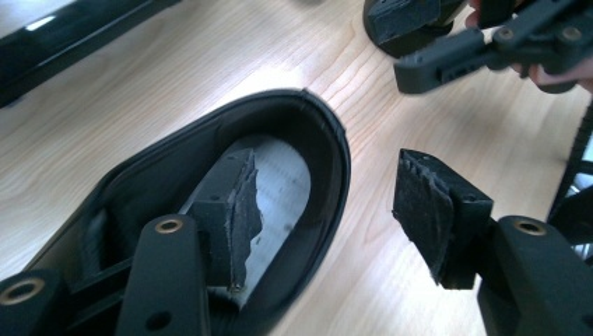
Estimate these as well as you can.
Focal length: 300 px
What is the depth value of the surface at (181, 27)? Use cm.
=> about 23.3 cm
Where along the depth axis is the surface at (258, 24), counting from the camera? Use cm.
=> about 25.5 cm
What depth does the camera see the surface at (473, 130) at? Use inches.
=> about 11.4 in
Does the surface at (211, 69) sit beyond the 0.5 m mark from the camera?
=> no
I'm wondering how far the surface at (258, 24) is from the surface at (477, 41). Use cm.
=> about 17.7 cm
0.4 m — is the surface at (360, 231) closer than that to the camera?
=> yes
